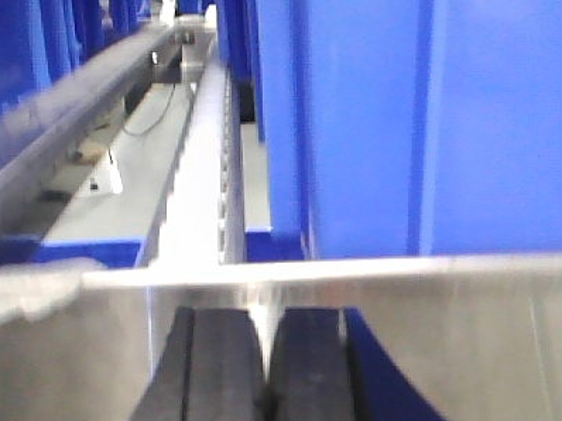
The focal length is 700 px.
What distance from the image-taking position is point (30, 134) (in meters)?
0.390

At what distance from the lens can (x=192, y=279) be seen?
196 millimetres

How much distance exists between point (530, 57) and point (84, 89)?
0.396 meters

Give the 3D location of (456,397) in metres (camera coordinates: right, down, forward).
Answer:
(0.048, 0.051, 0.199)

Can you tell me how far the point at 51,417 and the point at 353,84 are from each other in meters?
0.123

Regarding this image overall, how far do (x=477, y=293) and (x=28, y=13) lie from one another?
14.64 inches

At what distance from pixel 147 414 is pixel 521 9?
0.502 feet

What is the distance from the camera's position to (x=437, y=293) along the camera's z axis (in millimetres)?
198

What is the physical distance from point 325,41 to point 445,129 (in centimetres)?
4.3

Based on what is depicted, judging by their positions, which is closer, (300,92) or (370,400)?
(370,400)

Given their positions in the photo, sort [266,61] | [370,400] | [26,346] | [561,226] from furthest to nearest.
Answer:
[266,61] → [561,226] → [26,346] → [370,400]

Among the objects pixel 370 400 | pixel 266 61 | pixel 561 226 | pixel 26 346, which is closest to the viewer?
pixel 370 400

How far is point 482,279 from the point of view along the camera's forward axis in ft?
0.646

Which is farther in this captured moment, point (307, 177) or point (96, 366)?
point (307, 177)

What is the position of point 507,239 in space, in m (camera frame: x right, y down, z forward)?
(0.068, 0.008, 0.213)

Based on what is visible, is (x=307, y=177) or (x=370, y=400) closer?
(x=370, y=400)

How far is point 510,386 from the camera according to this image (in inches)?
7.81

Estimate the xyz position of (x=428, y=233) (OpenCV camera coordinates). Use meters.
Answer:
(0.044, 0.007, 0.210)

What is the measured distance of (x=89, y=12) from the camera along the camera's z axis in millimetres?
691

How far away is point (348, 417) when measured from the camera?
86 mm

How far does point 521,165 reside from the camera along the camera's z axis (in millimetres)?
205

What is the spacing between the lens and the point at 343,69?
7.82 inches
